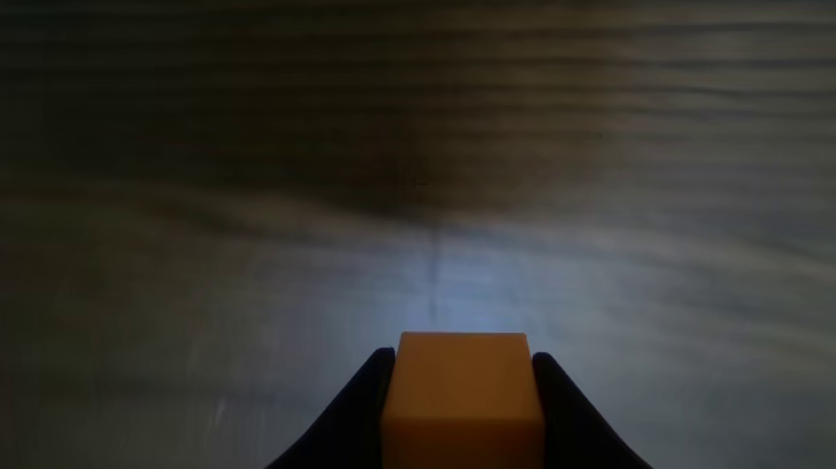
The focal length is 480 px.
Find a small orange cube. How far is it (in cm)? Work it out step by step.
Pixel: (462, 414)
Edges: (386, 400), (537, 400)
Apparent size = 537 − 386 = 151 px
Actual size ≈ 2.4 cm
Distance from the camera = focal length × actual size / apparent size = 480 × 2.4 / 151 = 7.6 cm
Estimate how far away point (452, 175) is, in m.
0.150
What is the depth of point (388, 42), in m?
0.139
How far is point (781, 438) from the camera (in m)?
0.172
